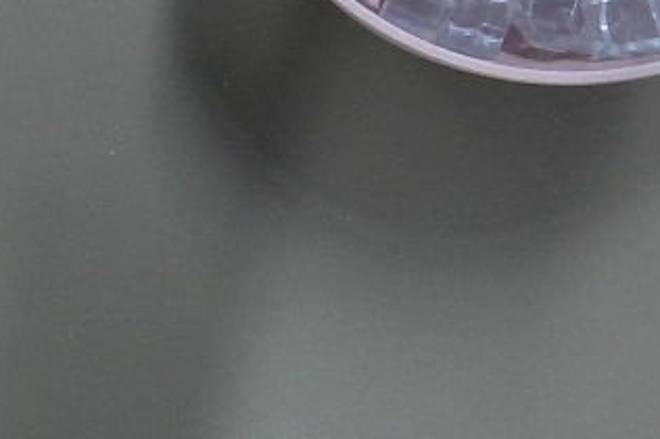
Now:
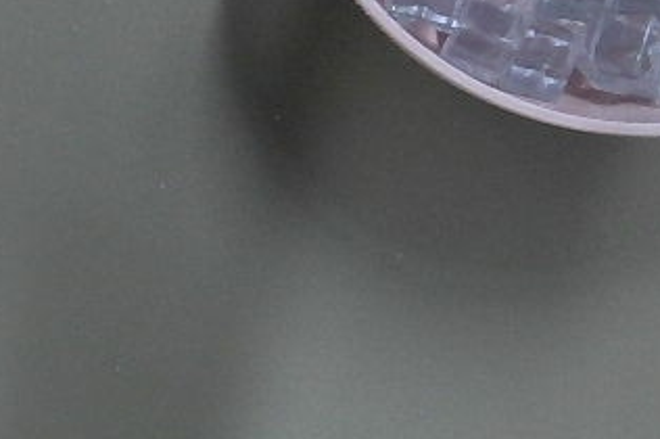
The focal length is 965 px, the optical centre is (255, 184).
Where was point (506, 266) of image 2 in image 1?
[455, 226]
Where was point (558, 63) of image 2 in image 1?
[495, 21]
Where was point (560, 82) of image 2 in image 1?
[498, 40]
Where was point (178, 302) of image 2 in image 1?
[131, 268]
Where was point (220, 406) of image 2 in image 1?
[174, 371]
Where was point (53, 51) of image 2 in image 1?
[2, 21]
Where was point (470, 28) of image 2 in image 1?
out of view
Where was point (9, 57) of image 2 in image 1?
out of view
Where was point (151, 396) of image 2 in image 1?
[106, 362]
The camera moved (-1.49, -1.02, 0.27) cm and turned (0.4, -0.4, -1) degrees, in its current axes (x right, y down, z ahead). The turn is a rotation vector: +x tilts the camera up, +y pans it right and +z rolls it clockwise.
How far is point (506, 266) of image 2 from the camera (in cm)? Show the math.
Same point in image 1: (455, 226)
Lens distortion: small
With the camera's turn undone = (455, 226) rotated by (-0.4, 0.4, 1) degrees = (461, 236)
Disparity in x = 461 - 506 = -45 px
Pixels from centre = 461 - 255 = 206 px
Depth = (focal length * move right - pixels from centre * move ahead) / disparity = (965 * (-1.49) - 206 * 0.27) / (-45) = (-1437.85 - 55.62) / (-45) = -1493.47 / (-45) = 33.2 cm
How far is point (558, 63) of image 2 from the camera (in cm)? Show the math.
Same point in image 1: (495, 21)
Lens distortion: small
With the camera's turn undone = (495, 21) rotated by (-0.4, 0.4, 1) degrees = (505, 32)
Disparity in x = 505 - 558 = -53 px
Pixels from centre = 505 - 255 = 250 px
Depth = (focal length * move right - pixels from centre * move ahead) / disparity = (965 * (-1.49) - 250 * 0.27) / (-53) = (-1437.85 - 67.5) / (-53) = -1505.35 / (-53) = 28.4 cm
